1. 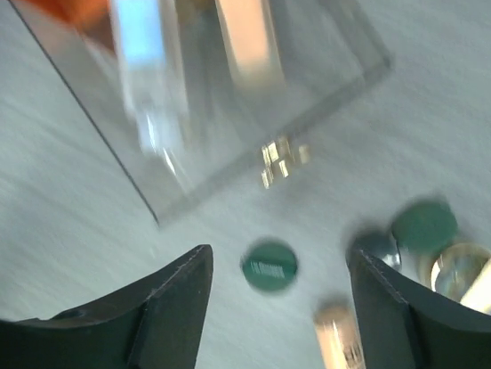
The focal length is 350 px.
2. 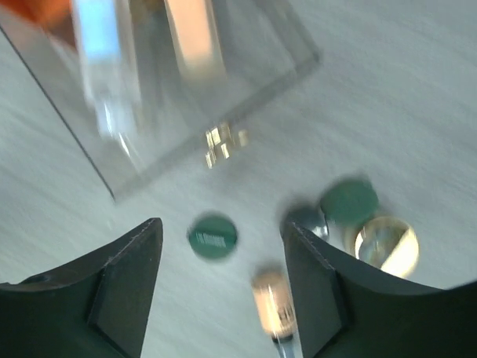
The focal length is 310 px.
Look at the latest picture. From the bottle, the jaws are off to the right as seen in the photo.
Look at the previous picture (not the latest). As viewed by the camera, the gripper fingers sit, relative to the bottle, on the right.
